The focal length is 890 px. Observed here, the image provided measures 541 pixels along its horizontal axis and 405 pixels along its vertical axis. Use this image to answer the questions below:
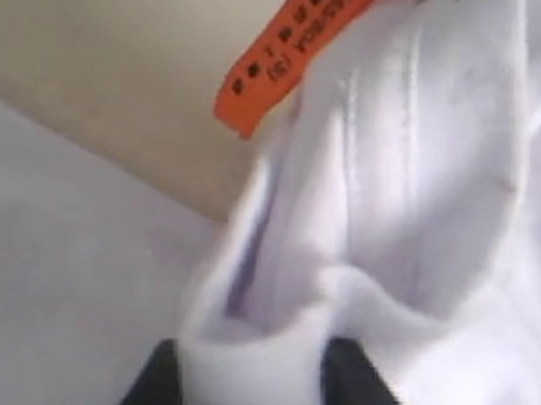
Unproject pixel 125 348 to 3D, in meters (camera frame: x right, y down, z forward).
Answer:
(-0.041, 0.041, 0.256)

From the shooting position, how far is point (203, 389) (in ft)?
0.315

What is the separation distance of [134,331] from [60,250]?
0.035 meters

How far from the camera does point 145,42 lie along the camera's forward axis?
324mm

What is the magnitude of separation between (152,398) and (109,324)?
16.4cm

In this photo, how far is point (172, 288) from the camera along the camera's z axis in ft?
0.882

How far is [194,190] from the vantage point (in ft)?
0.956

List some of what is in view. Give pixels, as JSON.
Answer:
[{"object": "orange neck tag", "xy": [321, 22]}]

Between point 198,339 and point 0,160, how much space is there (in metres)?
0.202

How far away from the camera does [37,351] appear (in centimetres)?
25.1

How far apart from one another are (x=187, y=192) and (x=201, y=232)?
1.7 cm

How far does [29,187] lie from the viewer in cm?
27.9

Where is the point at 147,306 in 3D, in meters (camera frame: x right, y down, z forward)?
(-0.036, 0.031, 0.264)

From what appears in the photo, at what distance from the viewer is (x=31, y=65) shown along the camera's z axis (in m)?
0.307

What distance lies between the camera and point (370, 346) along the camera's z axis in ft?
0.380
